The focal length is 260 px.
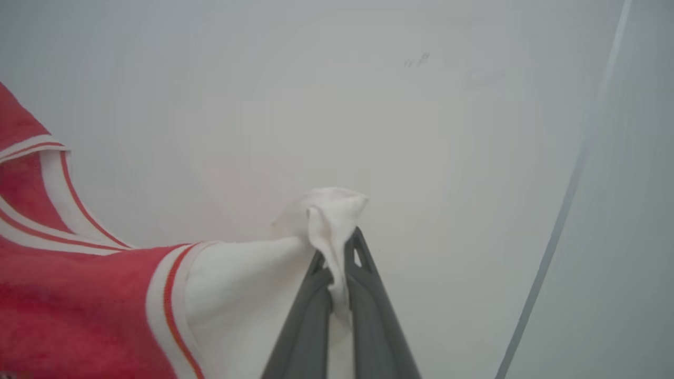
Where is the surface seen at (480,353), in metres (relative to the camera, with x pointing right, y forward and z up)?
(0.237, 0.423, -0.269)

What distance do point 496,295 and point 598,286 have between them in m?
0.184

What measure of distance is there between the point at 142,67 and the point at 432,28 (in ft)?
1.497

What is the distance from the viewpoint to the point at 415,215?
41.9 cm

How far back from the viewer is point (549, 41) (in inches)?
15.33

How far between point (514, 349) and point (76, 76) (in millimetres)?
862

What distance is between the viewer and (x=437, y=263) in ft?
1.340

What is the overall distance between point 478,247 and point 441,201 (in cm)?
9.4

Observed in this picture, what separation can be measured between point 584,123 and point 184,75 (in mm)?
643

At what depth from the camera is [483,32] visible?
15.46 inches

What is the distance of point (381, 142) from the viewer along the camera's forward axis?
41.6 centimetres

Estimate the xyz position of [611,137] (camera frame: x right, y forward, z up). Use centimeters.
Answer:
(45.0, 41.0, 8.7)

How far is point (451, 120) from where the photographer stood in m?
0.405

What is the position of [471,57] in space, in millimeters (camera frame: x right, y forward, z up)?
(207, 396, 204)

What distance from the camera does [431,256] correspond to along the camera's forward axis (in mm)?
409

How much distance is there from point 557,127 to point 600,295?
293mm

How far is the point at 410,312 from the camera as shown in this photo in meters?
0.395

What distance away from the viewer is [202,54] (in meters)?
0.406
